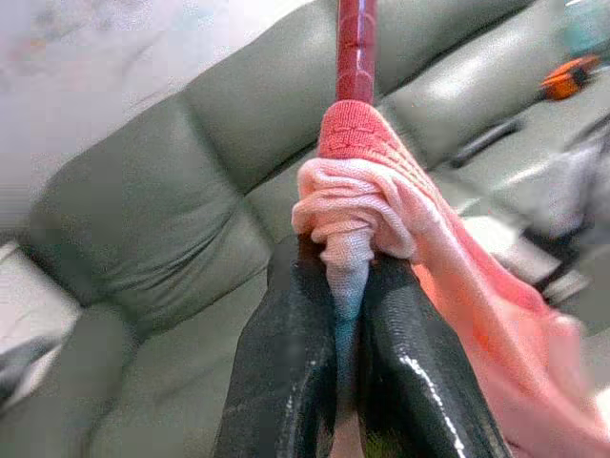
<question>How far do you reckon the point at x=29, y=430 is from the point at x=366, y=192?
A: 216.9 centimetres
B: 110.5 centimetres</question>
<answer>B</answer>
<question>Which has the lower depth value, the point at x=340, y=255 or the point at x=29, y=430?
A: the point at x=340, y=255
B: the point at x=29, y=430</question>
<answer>A</answer>
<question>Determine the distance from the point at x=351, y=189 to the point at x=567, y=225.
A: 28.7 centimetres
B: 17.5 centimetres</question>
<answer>A</answer>
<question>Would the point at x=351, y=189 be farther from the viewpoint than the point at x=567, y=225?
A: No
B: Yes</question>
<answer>A</answer>
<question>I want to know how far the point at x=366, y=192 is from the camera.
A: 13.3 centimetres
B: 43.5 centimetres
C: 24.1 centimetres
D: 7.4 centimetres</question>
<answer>D</answer>
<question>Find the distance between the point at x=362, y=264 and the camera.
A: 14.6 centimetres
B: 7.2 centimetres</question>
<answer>B</answer>
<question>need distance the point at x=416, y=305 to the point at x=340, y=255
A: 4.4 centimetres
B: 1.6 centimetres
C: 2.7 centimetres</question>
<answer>B</answer>
